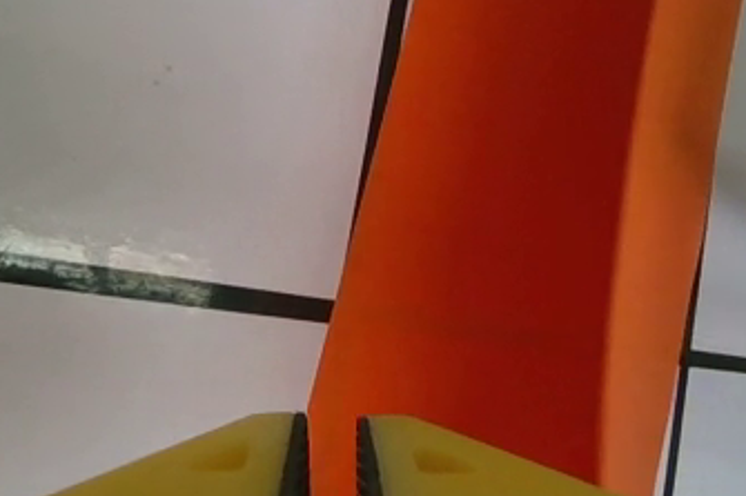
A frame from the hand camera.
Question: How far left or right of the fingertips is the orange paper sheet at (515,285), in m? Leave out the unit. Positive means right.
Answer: 0.036

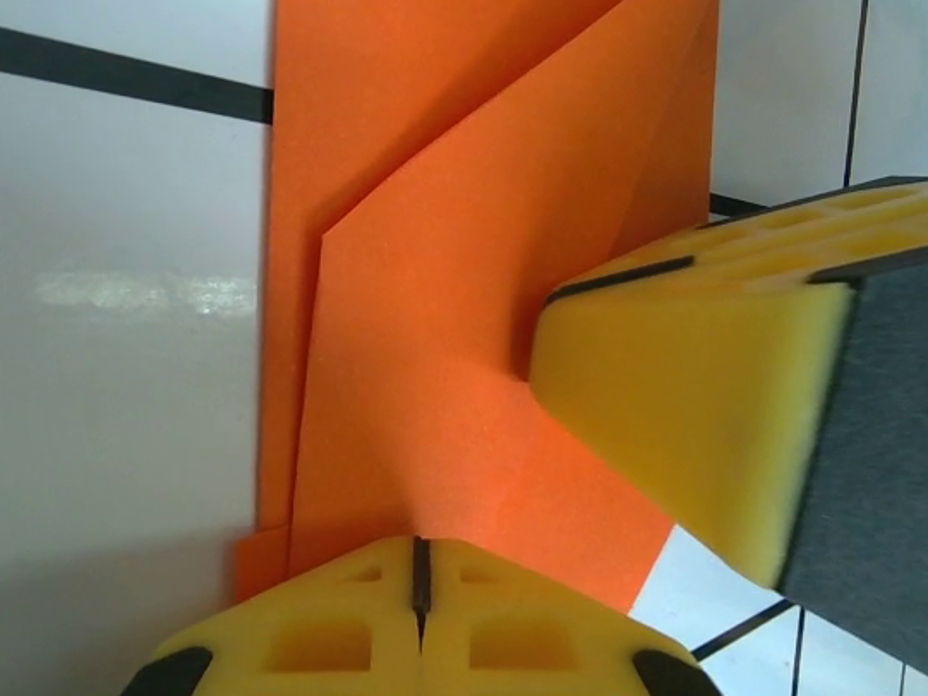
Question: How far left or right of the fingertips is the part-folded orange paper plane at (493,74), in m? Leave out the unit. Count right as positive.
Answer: 0.010

